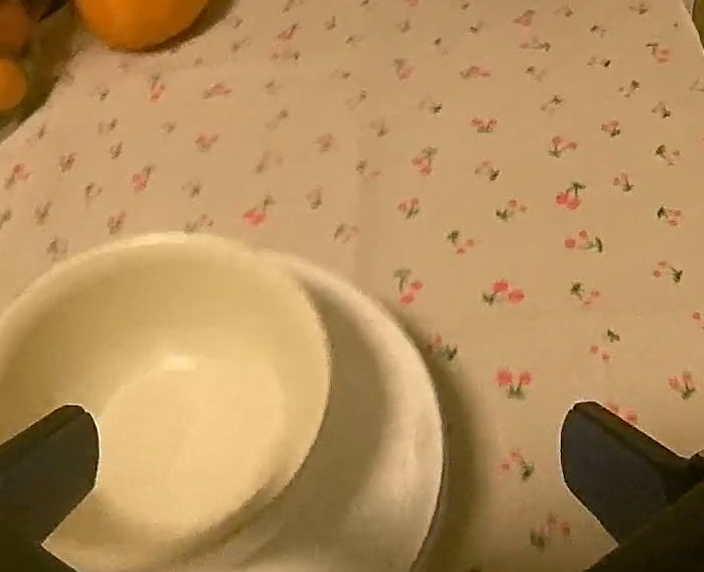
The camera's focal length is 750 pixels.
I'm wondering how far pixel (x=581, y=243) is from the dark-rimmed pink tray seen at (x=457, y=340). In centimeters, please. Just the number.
Not in the image.
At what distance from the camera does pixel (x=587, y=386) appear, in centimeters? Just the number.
28.6
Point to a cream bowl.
(x=148, y=385)
